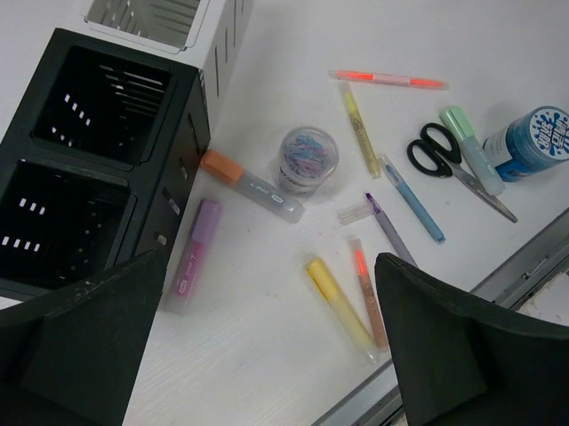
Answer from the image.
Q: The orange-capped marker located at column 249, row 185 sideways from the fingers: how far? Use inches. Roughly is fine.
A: Left: 1 in.
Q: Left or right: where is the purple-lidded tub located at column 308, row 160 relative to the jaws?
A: Right.
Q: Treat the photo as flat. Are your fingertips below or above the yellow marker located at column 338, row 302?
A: Above.
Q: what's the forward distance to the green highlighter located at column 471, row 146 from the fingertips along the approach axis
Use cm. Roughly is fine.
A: 24 cm.
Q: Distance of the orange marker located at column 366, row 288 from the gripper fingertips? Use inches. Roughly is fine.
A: 9 in.
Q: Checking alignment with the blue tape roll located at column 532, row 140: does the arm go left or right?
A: Right.
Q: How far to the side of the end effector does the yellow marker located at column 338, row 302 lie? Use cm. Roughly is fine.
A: Right: 6 cm.
